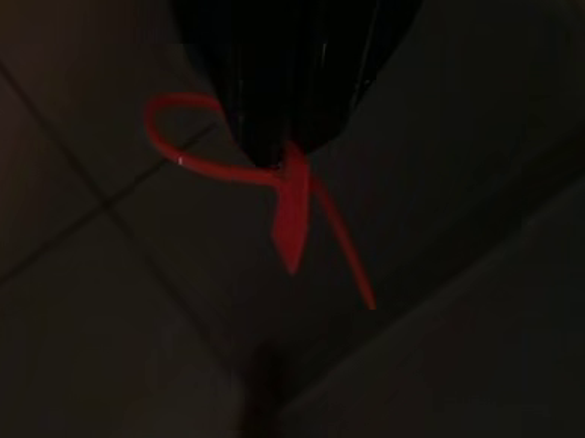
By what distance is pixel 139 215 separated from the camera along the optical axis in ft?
2.182

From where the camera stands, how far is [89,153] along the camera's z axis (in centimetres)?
62.7

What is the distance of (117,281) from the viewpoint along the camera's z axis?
670 millimetres

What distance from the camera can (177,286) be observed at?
677 millimetres

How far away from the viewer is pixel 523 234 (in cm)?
68.4

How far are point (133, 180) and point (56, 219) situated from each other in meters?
0.092

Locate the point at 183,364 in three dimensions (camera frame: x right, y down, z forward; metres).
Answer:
(-0.119, 0.159, 0.662)

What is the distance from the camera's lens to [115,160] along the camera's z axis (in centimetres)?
64.1

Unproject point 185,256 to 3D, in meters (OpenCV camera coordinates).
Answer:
(-0.122, 0.042, 0.688)

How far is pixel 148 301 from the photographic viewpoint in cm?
67.3

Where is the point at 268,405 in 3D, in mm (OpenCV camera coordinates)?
(-26, 194, 642)

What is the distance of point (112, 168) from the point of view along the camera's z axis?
0.637m

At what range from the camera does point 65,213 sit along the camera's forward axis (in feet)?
2.082
